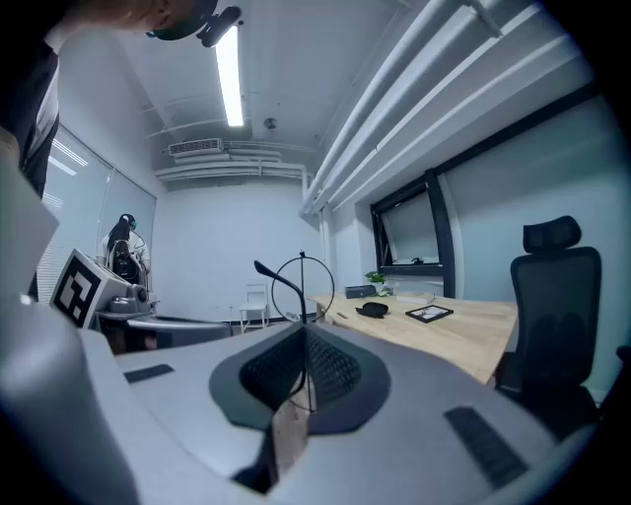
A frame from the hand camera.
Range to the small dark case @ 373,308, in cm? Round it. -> Depth: 80 cm.
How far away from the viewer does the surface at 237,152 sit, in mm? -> About 2152 mm.
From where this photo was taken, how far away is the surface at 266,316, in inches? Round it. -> Roughly 99 in from the viewpoint.
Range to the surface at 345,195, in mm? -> Looks like 2087 mm.
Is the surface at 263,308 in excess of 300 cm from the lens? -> nope
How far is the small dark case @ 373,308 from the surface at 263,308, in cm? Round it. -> It's about 178 cm.
